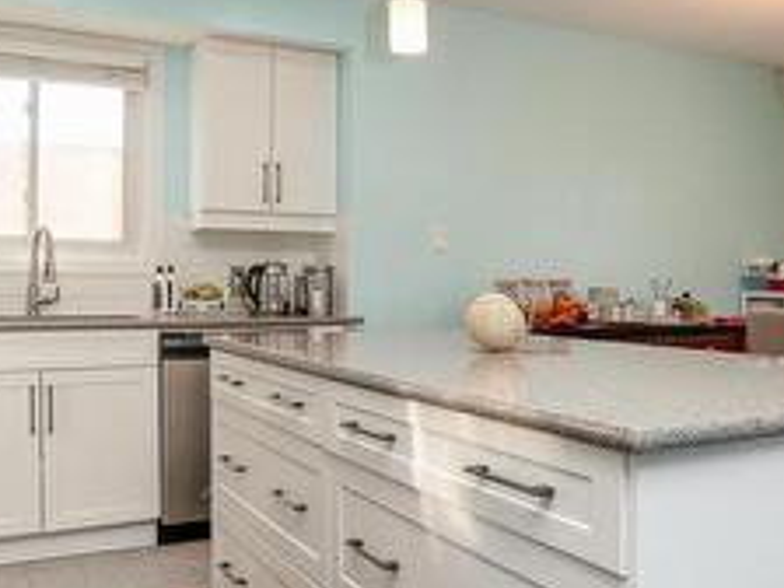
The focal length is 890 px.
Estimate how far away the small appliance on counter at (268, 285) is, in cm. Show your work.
Edges: (265, 261), (265, 315)
Physical size ~ 27.8 cm
Size in pixels = 315 - 261 = 54 px
Depth = focal length * physical size / size in pixels = 890 * 27.8 / 54 = 458.2 cm
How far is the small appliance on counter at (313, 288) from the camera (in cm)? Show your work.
Edges: (313, 264), (313, 319)
Physical size ~ 28.3 cm
Size in pixels = 319 - 264 = 55 px
Depth = focal length * physical size / size in pixels = 890 * 28.3 / 55 = 457.9 cm
